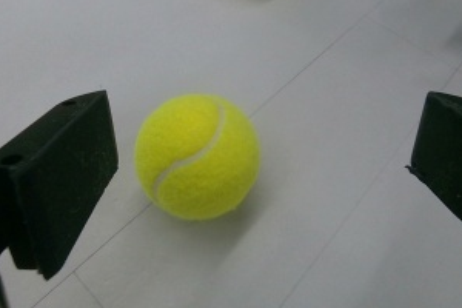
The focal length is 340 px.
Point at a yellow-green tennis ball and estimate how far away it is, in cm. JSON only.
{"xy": [196, 145], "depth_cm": 15.2}
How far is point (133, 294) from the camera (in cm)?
17.2
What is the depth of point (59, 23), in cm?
27.4
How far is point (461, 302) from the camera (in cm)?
18.4
